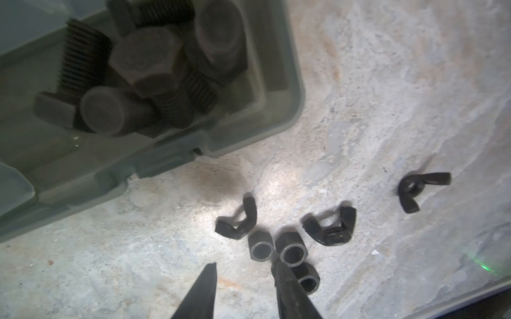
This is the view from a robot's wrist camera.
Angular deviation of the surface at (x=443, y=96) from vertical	90 degrees
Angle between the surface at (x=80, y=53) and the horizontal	12 degrees
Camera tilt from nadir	18 degrees
